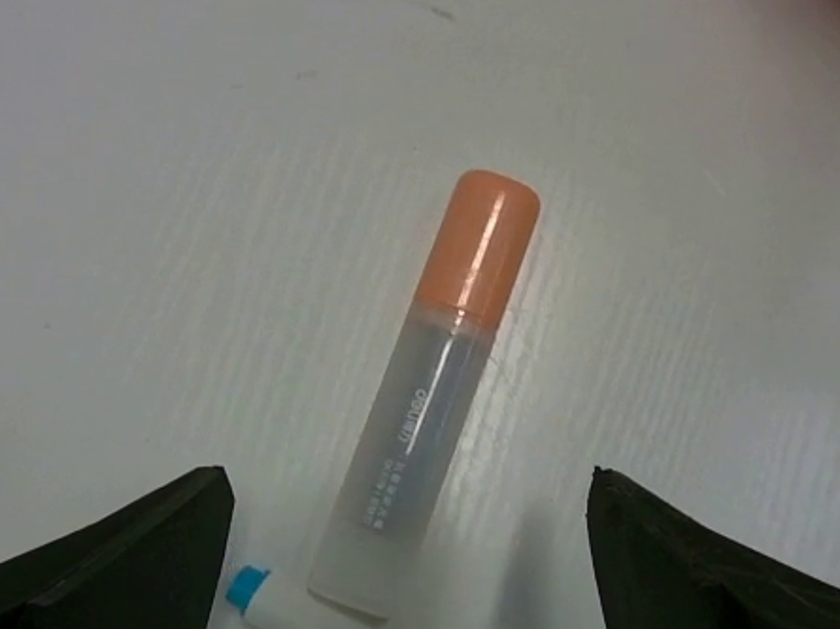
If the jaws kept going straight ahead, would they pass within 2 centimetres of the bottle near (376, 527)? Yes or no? no
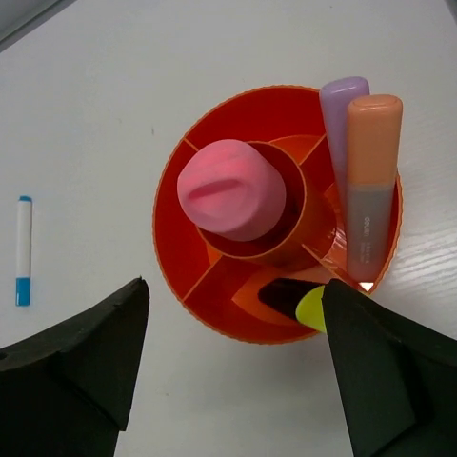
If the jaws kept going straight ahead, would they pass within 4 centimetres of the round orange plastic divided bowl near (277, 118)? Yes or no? yes
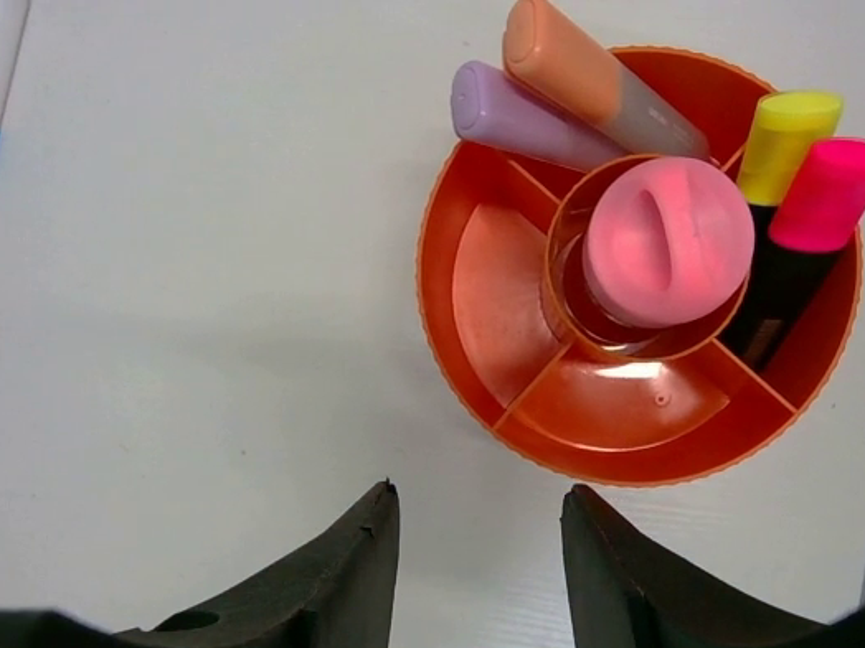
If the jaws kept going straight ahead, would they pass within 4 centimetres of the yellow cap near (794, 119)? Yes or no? no
